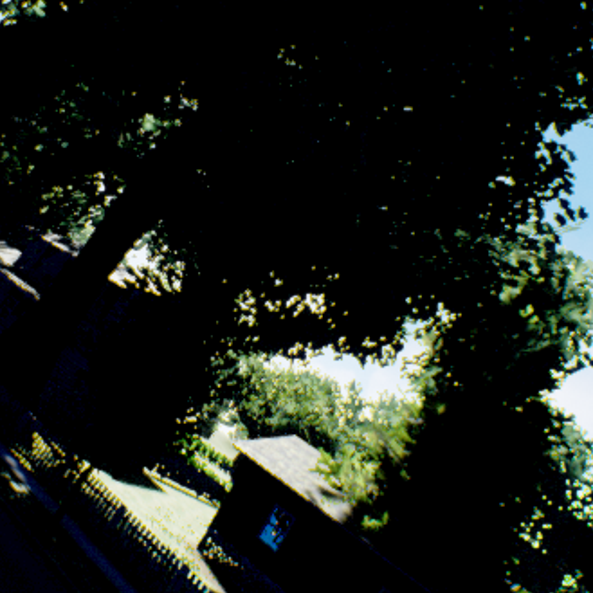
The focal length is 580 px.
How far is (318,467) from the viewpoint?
28.3 metres

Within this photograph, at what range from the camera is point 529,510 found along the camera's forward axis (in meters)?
37.0

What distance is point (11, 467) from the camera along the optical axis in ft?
55.4

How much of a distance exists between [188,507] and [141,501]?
9598 millimetres

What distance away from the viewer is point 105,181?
93.7ft

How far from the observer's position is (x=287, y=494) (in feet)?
88.2

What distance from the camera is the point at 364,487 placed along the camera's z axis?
2692 centimetres

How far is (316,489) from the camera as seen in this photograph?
2686 cm

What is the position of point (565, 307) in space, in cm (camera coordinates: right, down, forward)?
(981, 14, 2427)

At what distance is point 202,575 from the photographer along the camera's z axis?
23.0 m

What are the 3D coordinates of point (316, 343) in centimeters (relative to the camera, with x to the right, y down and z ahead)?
(68, 204, 2861)

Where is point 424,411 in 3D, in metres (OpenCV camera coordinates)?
(5.29, 4.82, 27.95)

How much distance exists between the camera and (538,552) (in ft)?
295
